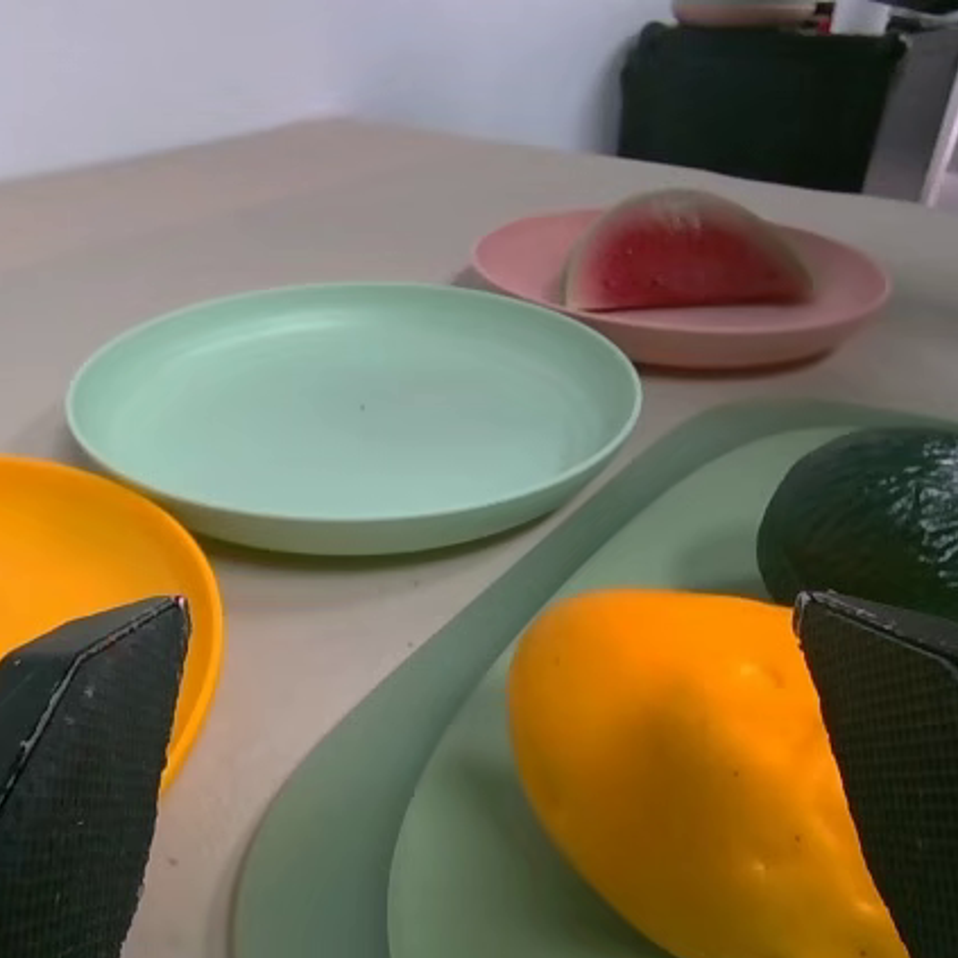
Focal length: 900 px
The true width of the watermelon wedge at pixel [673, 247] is 4.9 centimetres.
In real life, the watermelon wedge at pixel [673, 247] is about 9.5 centimetres long.
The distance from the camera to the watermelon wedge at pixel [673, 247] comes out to 38.4 centimetres.
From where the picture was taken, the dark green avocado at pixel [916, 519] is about 18.0 centimetres away.
